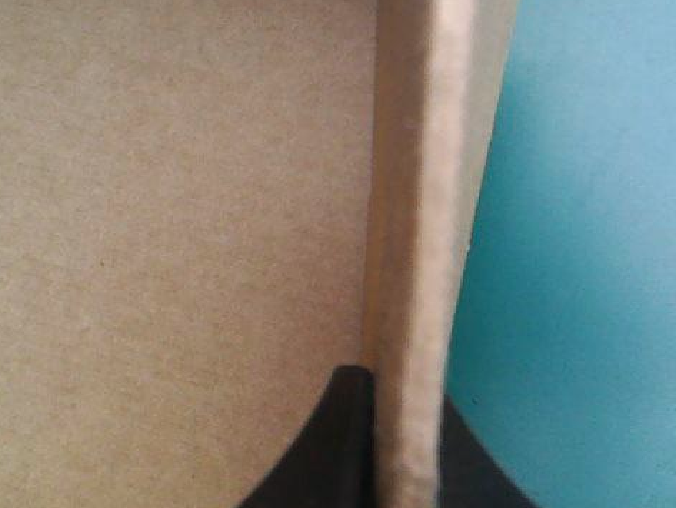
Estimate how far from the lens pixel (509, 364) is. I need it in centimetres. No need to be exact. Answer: 22
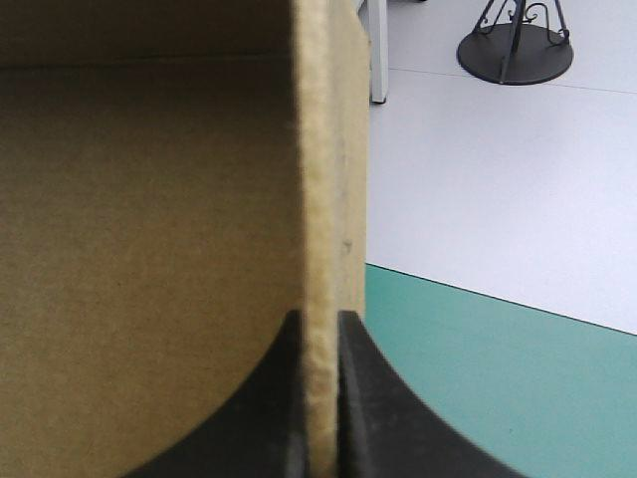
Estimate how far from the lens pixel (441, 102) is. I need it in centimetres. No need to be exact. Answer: 214
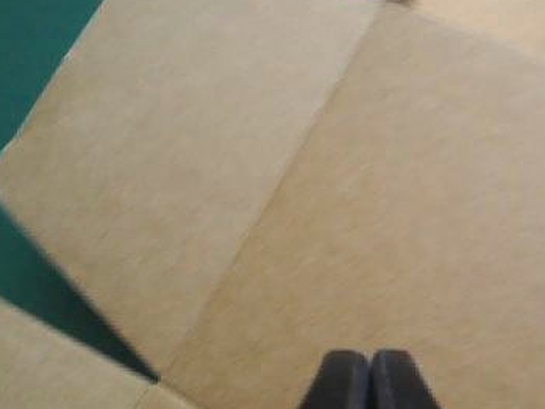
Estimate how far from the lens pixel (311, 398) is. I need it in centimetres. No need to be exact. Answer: 10
